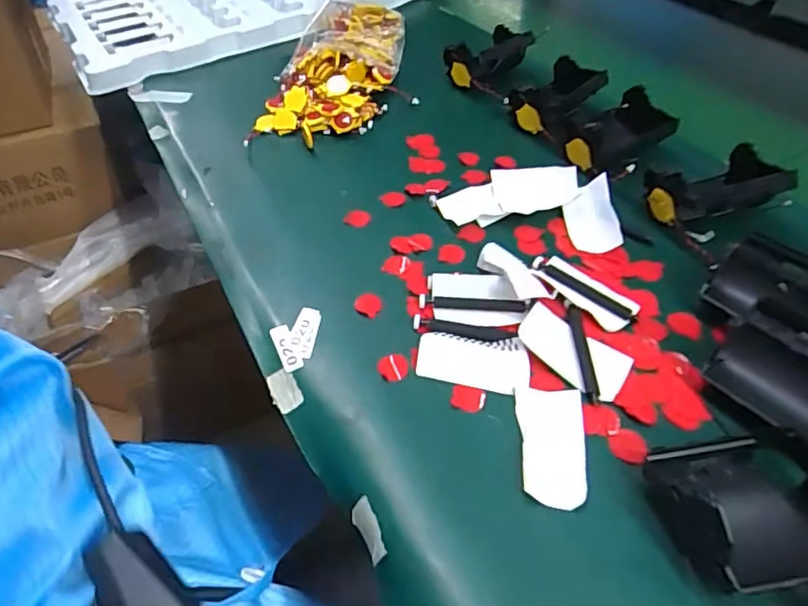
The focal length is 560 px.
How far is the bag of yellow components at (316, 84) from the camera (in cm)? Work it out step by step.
Opposite edges: (387, 7), (309, 150)
Real size ≈ 15.3 cm
Size in the image = sqrt((387 - 309)^2 + (150 - 7)^2) = 163 px
Distance from the camera = focal length * real size / size in the image = 560 * 15.3 / 163 = 52.6 cm
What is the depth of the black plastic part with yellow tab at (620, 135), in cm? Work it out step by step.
Opposite edges: (573, 165), (658, 108)
Real size ≈ 7.5 cm
Size in the image = sqrt((658 - 573)^2 + (165 - 108)^2) = 102 px
Distance from the camera = focal length * real size / size in the image = 560 * 7.5 / 102 = 41.2 cm
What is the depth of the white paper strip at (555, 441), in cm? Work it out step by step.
Opposite edges: (547, 391), (558, 510)
Real size ≈ 5.5 cm
Size in the image = sqrt((558 - 547)^2 + (510 - 391)^2) = 120 px
Distance from the camera = focal length * real size / size in the image = 560 * 5.5 / 120 = 25.7 cm
